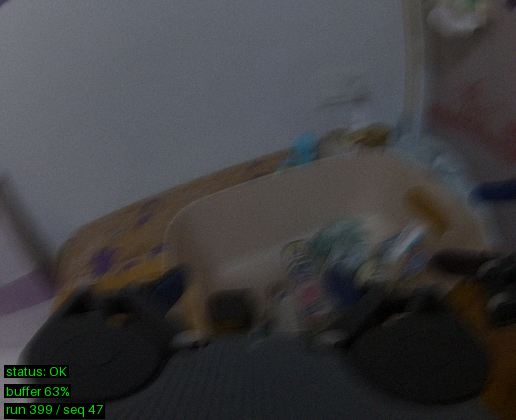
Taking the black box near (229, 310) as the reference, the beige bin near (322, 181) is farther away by 7.6 cm.
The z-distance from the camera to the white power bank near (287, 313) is 23.9 cm.
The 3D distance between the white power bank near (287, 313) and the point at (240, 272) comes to 10.4 cm.
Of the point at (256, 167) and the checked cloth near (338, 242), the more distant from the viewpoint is the point at (256, 167).
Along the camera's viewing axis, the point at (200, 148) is 50.3 cm out.
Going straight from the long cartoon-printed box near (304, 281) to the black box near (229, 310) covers 9.6 cm.
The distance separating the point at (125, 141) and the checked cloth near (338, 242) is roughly 43.8 cm.
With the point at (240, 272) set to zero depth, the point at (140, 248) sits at 6.9 cm.
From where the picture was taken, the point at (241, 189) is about 27.1 cm away.
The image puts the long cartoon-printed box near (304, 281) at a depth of 26.9 cm.
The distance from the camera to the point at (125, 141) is 42.7 cm.
